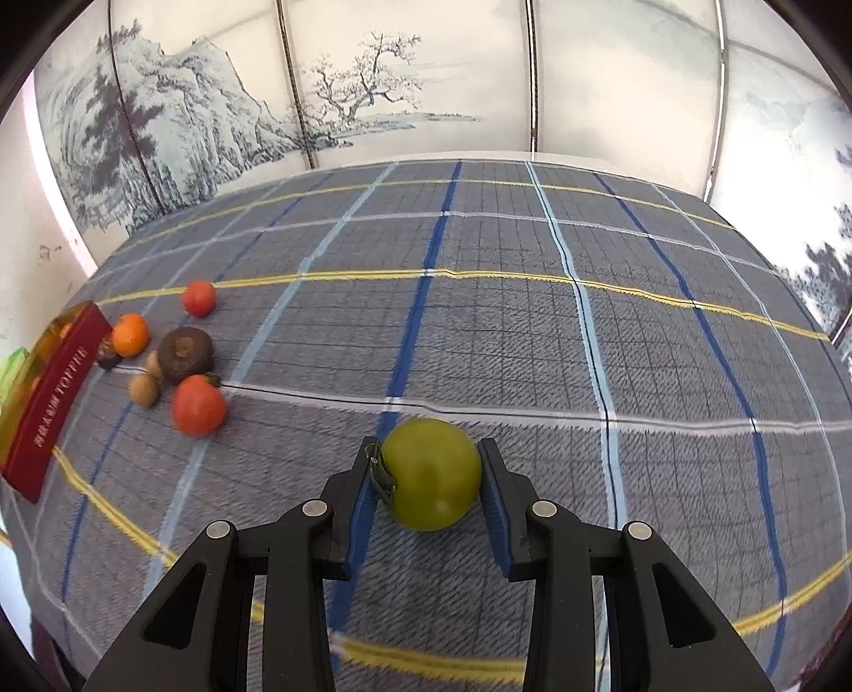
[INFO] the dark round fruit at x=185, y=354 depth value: 6 inches.
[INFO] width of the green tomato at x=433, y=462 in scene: 1 inch.
